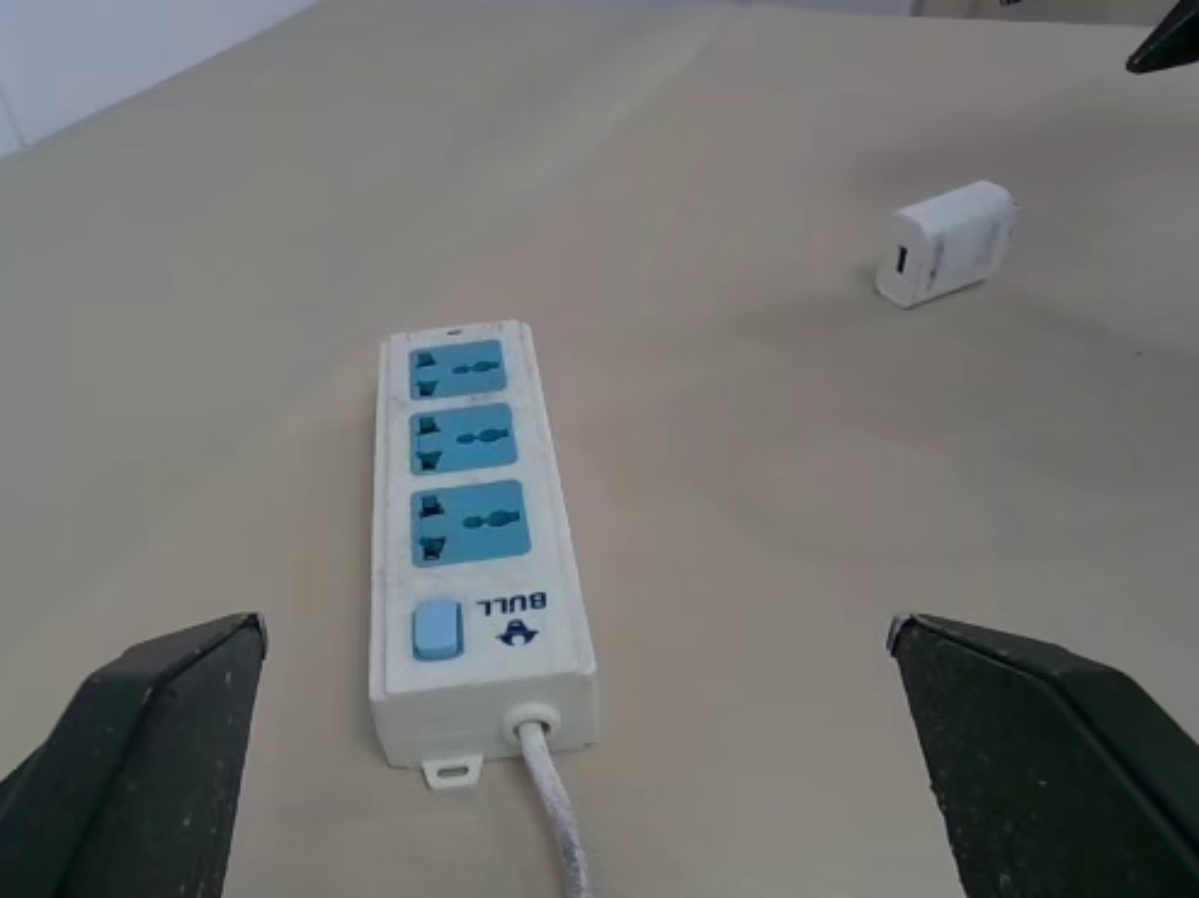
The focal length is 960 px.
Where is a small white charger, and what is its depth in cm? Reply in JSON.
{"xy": [950, 241], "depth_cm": 37.3}
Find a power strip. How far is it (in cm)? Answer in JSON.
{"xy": [479, 634], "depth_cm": 24.7}
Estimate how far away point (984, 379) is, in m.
0.354
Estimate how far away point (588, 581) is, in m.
0.301
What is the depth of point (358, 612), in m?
0.300
